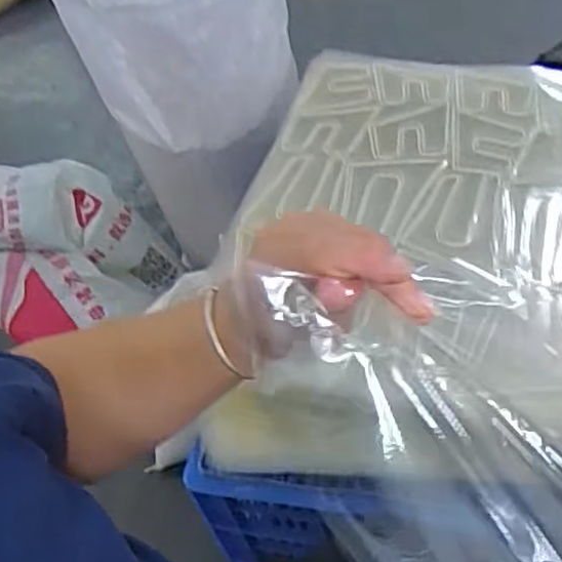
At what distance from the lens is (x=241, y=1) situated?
1119mm

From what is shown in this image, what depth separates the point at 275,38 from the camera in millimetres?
1143

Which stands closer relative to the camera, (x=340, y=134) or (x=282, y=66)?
(x=340, y=134)

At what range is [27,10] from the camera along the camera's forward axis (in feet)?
8.738

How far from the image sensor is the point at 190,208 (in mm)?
1381

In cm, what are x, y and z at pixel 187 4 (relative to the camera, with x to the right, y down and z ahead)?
(-13.7, -42.3, 114.4)

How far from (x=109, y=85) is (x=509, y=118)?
690mm

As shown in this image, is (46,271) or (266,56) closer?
(266,56)

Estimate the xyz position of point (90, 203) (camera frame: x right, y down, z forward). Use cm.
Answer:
(-35.5, -14.5, 141.8)

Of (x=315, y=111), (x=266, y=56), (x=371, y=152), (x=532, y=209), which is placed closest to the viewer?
(x=532, y=209)

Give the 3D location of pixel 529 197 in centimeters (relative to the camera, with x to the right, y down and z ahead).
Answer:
(29.8, -10.1, 81.2)

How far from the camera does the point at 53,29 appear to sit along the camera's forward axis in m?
2.587

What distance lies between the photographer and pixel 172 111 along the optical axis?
1227mm

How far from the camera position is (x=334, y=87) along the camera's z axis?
1.036 m

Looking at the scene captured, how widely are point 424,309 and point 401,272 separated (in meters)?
0.040

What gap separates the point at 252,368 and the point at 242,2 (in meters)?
0.872

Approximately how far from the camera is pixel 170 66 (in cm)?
119.1

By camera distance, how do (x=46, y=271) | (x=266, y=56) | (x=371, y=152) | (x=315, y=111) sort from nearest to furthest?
1. (x=371, y=152)
2. (x=315, y=111)
3. (x=266, y=56)
4. (x=46, y=271)

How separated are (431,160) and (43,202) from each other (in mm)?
843

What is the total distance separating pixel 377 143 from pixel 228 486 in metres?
0.473

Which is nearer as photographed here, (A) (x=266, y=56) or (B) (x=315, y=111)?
(B) (x=315, y=111)

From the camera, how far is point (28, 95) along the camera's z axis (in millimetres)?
2560

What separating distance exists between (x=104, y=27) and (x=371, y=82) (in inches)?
17.71
